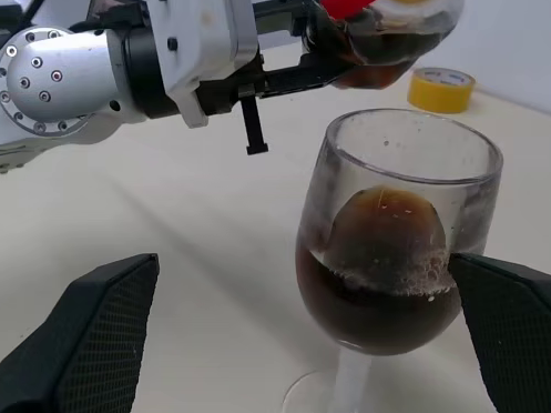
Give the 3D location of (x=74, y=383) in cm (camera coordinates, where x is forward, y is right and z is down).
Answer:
(5.8, -2.8, 2.5)

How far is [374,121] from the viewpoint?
0.180 meters

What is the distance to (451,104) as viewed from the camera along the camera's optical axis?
2.110ft

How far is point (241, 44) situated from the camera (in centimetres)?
17.1

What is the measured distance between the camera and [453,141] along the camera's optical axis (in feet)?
0.577

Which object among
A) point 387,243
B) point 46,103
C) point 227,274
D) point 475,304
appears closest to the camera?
point 475,304

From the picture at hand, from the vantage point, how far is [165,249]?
0.364 metres

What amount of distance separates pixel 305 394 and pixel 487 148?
177 mm

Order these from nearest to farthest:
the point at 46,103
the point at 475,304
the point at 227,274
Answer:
the point at 475,304 → the point at 46,103 → the point at 227,274

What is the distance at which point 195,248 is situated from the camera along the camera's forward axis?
368 mm

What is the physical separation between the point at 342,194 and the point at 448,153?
0.050 m

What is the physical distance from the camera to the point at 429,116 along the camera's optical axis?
0.596ft

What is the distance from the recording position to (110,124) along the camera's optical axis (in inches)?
9.52

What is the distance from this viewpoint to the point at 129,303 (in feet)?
0.268

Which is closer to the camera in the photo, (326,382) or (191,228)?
(326,382)

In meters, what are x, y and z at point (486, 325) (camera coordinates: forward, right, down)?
(0.089, 0.043, 0.024)

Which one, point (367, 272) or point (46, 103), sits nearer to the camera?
point (367, 272)

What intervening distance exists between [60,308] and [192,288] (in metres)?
0.265

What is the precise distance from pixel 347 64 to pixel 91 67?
0.422 ft

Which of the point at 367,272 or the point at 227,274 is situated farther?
the point at 227,274

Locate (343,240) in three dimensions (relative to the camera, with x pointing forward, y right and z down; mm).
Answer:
(162, 25, 13)

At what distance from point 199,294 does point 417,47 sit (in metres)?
0.219

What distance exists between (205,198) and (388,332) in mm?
295
